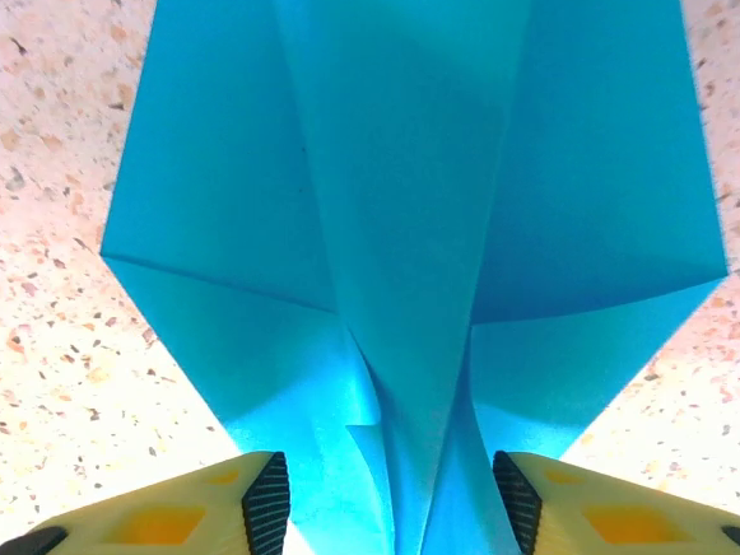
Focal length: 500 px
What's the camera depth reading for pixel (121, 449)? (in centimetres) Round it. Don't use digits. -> thirteen centimetres
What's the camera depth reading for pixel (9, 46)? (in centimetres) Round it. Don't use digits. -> eleven centimetres
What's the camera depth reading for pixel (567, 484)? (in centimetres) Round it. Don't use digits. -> seven centimetres
